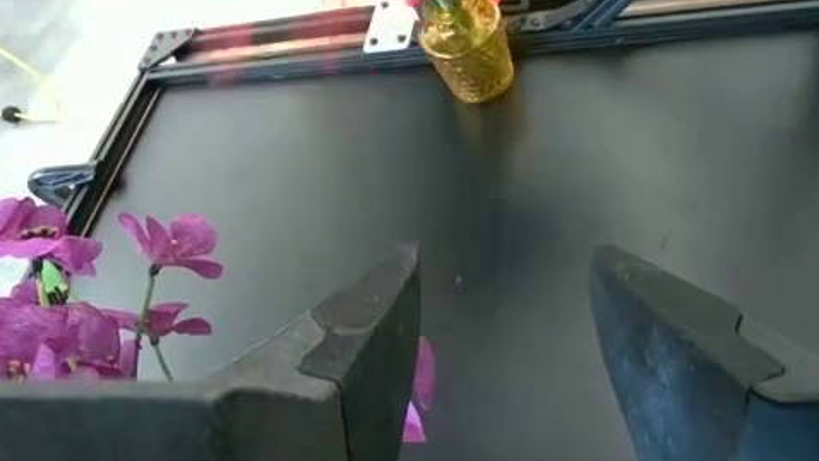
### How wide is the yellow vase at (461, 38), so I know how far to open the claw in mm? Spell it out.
sixty-nine millimetres

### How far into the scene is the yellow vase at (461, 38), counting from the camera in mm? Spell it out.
four hundred sixty-five millimetres

